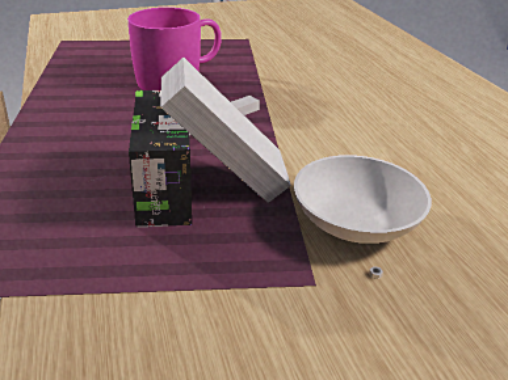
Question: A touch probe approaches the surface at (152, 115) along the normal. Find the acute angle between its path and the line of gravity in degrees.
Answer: 0

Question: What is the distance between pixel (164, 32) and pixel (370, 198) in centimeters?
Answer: 35

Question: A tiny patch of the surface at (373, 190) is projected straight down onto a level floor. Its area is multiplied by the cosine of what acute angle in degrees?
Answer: 39

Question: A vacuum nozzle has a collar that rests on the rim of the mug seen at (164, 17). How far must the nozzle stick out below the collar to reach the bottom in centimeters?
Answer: 9

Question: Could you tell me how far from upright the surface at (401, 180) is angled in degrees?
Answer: 26

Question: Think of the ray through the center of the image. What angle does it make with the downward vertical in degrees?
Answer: 55

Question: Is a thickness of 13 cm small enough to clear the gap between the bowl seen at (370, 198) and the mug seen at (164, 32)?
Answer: yep

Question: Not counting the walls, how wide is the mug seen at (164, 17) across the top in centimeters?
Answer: 9

